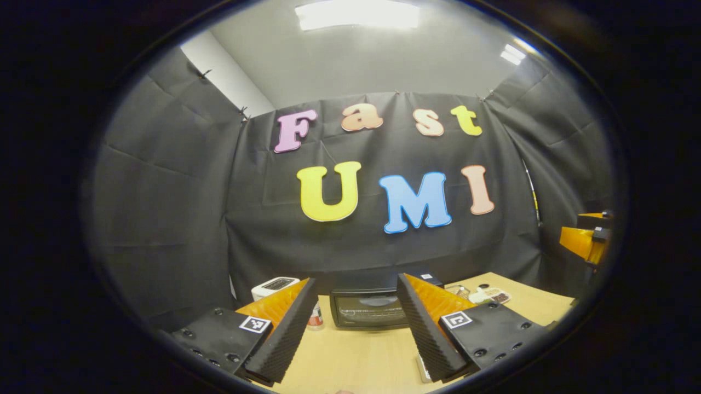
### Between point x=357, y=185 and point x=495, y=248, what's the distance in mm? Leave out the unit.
944

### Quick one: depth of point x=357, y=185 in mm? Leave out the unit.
901

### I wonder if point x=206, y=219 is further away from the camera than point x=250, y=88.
no

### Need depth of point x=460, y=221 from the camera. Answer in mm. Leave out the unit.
806

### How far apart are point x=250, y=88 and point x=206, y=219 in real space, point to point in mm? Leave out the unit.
2025

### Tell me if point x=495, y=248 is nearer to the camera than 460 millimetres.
no

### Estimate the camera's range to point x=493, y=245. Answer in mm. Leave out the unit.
750

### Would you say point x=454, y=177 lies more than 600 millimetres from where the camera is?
yes

